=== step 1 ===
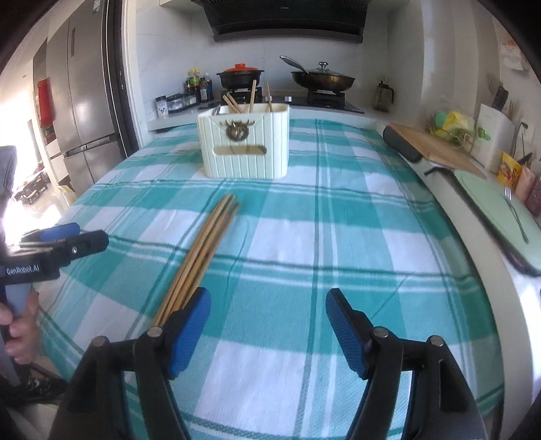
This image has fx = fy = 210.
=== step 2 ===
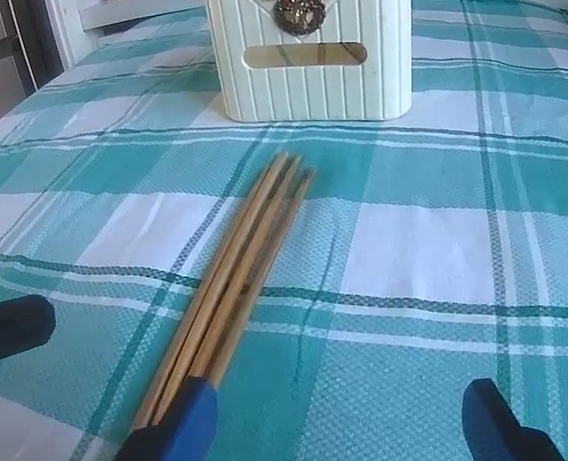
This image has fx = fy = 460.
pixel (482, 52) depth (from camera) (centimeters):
47
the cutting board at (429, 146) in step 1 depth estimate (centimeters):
37
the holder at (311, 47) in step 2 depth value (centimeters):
34
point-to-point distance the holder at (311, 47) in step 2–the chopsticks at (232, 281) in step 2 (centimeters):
20
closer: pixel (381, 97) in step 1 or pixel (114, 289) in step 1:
pixel (114, 289) in step 1
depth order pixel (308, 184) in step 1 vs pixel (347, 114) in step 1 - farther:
pixel (347, 114) in step 1
